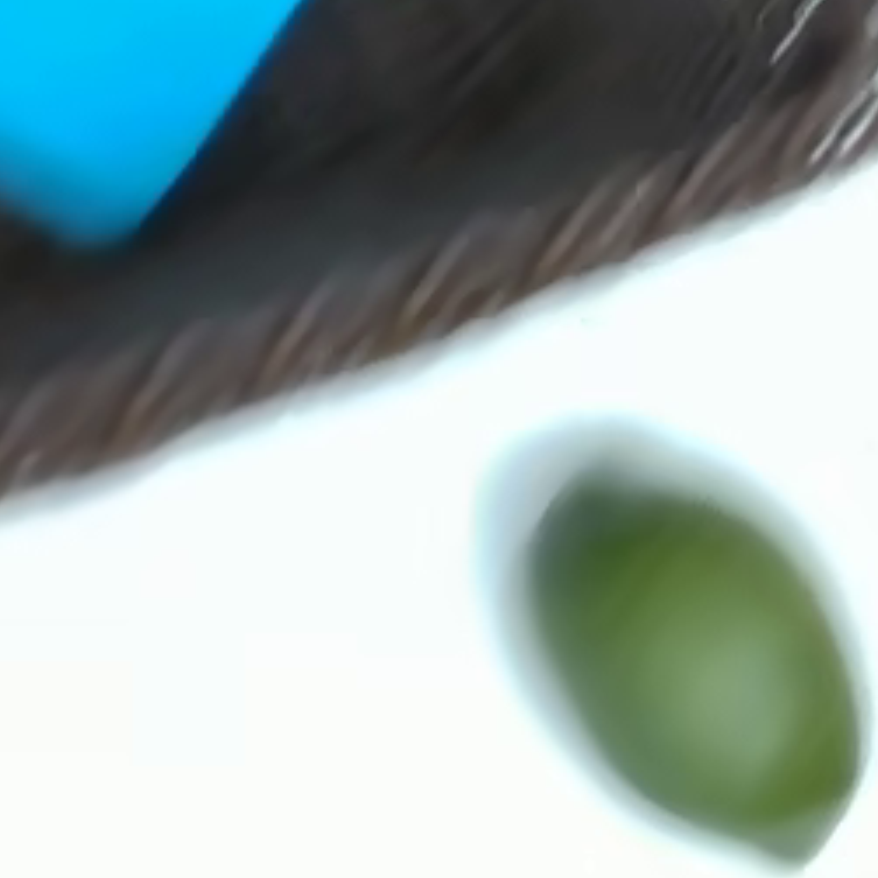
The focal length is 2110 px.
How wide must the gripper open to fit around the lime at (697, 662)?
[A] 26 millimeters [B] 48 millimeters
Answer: B
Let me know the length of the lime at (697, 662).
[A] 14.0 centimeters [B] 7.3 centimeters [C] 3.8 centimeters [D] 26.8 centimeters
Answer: B
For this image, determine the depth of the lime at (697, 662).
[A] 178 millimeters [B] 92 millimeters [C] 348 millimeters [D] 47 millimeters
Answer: C
